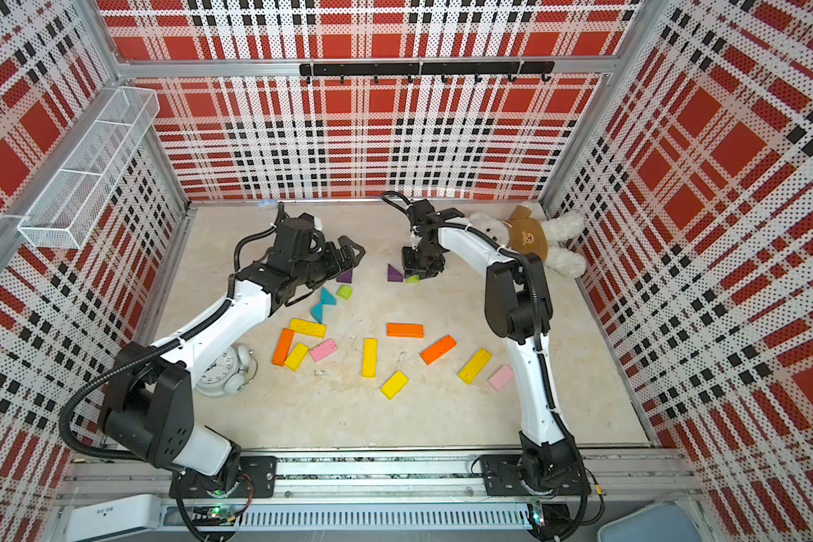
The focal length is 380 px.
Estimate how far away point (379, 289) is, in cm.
104.9
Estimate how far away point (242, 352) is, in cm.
86.5
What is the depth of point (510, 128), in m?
1.081
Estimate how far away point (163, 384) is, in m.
0.424
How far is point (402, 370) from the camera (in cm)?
88.2
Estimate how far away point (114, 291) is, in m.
0.922
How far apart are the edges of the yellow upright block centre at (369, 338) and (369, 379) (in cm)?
9.4
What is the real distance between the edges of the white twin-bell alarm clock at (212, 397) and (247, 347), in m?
0.124
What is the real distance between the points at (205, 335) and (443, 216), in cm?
51.7
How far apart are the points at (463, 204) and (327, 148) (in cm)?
49.2
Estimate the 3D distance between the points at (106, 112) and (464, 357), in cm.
97.5
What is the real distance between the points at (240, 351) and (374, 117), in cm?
69.3
